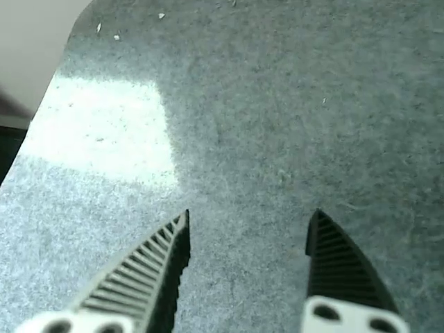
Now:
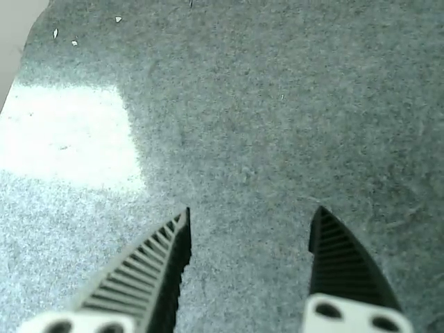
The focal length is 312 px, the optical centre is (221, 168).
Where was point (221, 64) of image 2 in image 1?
[262, 64]
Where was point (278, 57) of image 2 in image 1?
[322, 60]
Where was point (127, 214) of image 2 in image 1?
[159, 209]
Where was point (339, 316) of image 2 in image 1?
on the gripper
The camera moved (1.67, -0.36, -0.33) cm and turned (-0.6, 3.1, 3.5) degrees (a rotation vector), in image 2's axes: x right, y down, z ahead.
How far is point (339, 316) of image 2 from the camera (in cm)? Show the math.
Same point in image 1: it moves with the camera, so can't triangulate
Depth ≈ 7.3 cm
